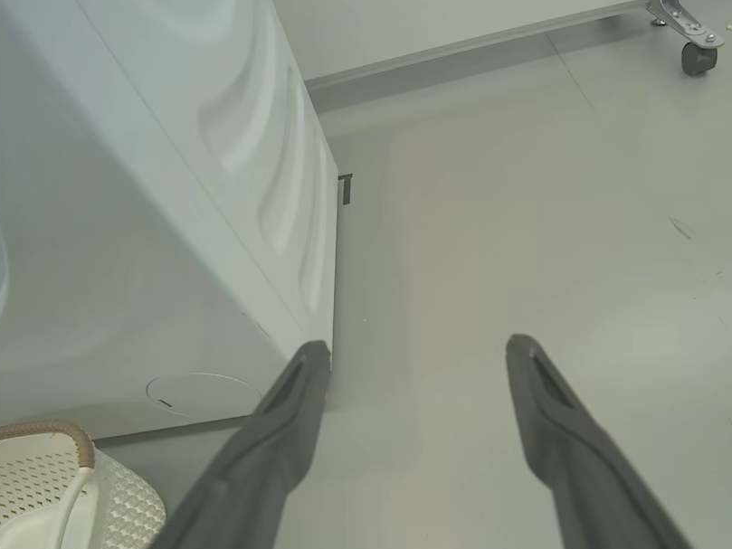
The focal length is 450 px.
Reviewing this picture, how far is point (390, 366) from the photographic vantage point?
51.7 cm

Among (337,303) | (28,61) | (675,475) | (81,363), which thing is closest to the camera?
(28,61)

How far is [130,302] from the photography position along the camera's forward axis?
0.349 m

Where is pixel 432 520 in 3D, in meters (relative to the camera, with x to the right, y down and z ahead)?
(0.062, 0.230, 0.399)

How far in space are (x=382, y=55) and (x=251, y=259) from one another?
0.610 metres

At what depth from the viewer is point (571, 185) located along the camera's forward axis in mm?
622

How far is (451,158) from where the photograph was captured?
0.735 m

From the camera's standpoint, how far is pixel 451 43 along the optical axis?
822 mm

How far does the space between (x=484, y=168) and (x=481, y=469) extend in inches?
18.22

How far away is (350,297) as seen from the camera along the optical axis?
23.80 inches

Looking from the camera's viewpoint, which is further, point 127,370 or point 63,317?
point 127,370

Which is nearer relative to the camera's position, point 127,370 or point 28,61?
point 28,61

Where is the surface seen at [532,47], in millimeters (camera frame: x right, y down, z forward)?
(339, -464, 891)

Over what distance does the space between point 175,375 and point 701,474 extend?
48.6cm

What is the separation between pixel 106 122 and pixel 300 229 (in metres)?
0.272

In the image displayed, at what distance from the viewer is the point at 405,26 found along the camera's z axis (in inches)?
31.40

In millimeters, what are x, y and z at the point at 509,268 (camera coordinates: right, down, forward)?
(185, -7, 558)

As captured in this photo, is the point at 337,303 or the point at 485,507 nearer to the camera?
the point at 485,507

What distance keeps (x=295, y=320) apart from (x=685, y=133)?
0.634 metres

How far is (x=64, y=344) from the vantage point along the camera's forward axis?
388 millimetres

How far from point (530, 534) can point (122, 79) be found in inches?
17.69

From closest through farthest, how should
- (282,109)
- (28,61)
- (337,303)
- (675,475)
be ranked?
(28,61) → (675,475) → (282,109) → (337,303)

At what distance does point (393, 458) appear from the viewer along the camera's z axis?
448 millimetres
